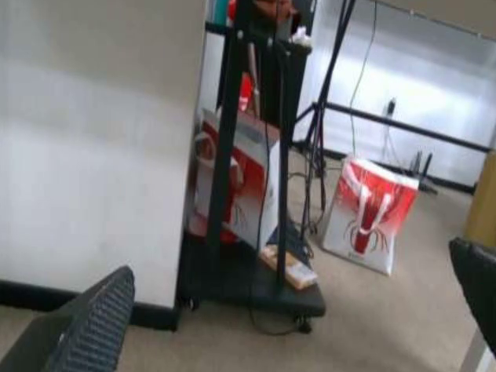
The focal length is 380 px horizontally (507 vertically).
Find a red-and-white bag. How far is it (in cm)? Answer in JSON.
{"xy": [373, 198], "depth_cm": 142.3}
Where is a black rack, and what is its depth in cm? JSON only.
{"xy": [227, 273], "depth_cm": 105.2}
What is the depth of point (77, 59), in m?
0.72
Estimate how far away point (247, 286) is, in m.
1.03
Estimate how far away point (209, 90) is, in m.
1.16
